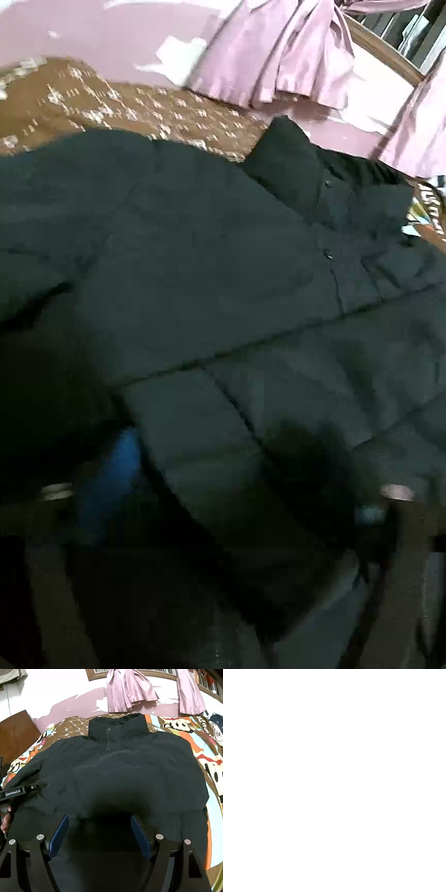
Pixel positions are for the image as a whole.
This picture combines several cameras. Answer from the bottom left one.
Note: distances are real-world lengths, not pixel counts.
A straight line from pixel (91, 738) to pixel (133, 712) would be 0.801m long.
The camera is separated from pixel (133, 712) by 0.910m.
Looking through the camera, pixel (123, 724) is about 0.359m away.
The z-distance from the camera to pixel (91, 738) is 0.398m.
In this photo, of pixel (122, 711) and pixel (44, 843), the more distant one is pixel (122, 711).
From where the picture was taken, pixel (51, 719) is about 0.997m away.
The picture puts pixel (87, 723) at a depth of 0.757m.
